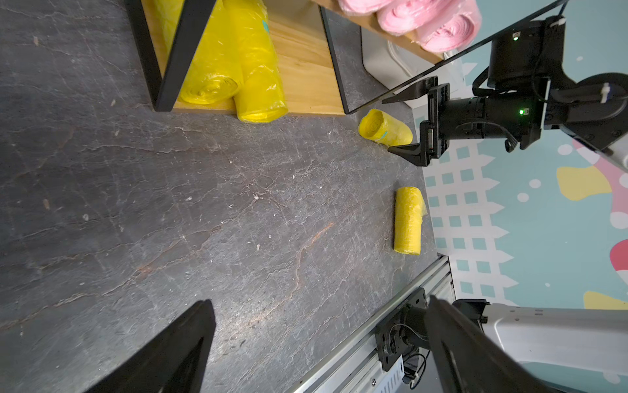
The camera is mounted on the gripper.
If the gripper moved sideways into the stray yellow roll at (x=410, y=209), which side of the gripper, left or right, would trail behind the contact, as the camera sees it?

left

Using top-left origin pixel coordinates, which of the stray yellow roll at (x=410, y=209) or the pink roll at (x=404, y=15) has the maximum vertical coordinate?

the stray yellow roll

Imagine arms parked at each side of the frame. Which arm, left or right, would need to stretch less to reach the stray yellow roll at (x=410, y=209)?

right

